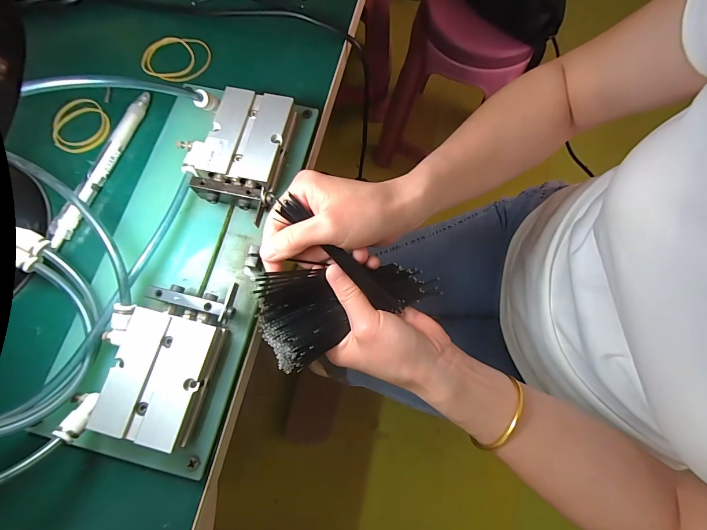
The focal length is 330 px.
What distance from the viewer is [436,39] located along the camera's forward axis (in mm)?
675

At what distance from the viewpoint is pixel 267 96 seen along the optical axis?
25.1cm

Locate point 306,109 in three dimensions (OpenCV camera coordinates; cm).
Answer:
(-3.9, -12.9, 27.1)

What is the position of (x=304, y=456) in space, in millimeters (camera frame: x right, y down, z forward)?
(-128, 500, 854)

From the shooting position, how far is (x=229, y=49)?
300 mm

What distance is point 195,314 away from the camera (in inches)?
8.42

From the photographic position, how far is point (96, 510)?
207 mm

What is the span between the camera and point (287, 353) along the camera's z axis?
0.730ft

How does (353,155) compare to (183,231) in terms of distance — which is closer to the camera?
(183,231)

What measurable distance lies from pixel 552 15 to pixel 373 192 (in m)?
0.708

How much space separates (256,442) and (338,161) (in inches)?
34.45

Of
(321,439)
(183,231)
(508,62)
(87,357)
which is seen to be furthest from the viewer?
(321,439)

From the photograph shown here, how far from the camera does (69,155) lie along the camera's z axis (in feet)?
0.895

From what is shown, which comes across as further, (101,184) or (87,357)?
(101,184)

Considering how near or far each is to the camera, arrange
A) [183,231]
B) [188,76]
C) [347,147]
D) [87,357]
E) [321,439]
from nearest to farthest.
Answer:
[87,357]
[183,231]
[188,76]
[321,439]
[347,147]

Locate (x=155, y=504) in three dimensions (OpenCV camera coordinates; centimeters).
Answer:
(-12.5, 15.2, 20.7)

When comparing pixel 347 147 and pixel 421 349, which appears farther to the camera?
pixel 347 147

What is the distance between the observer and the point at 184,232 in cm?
24.3

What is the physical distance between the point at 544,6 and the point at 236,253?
782mm

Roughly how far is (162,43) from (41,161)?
14.7cm

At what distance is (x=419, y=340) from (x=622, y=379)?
0.570ft

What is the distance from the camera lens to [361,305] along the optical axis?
227 millimetres

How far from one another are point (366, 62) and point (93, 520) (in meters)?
1.084
